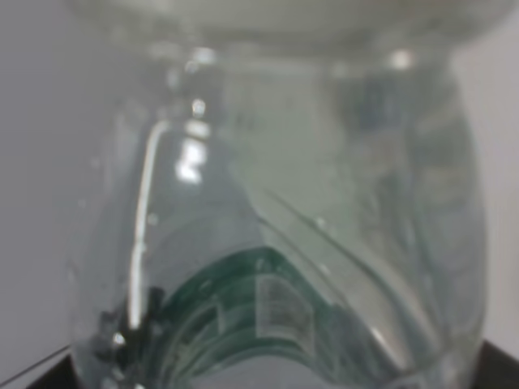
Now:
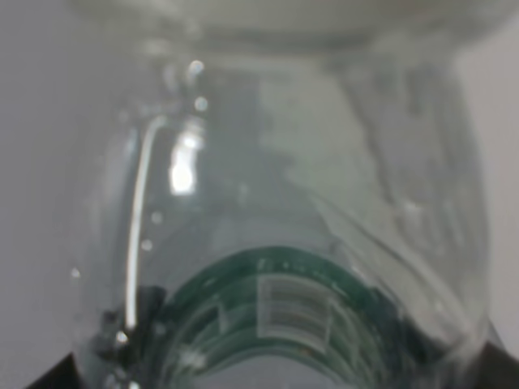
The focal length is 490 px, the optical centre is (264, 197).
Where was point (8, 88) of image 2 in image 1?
out of view
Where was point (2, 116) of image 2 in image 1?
out of view
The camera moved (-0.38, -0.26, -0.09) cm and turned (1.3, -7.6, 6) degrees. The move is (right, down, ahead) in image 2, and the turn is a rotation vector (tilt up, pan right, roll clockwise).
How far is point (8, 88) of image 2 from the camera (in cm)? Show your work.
In image 1: out of view, so can't triangulate
Estimated depth ≈ 27.2 cm
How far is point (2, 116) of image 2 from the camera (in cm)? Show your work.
In image 1: out of view, so can't triangulate
Estimated depth ≈ 27.3 cm
